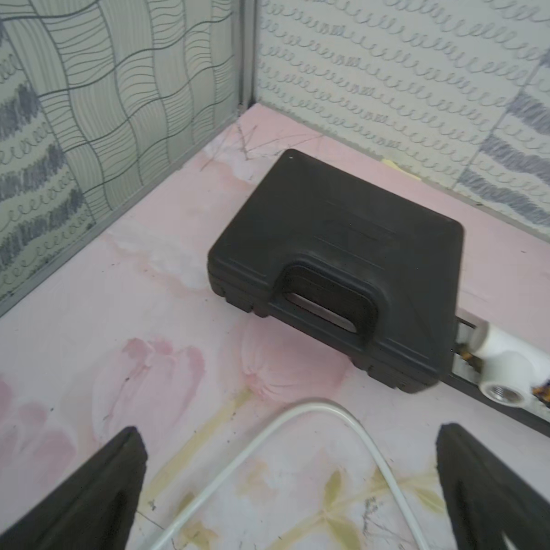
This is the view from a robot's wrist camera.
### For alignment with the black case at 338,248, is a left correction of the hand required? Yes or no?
No

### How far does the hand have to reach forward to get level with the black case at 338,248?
Approximately 0.212 metres.

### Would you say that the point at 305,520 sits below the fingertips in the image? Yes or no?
Yes.

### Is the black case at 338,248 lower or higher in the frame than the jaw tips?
Higher.

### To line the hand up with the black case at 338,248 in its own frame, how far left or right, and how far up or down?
Right 0.046 metres, down 0.031 metres.

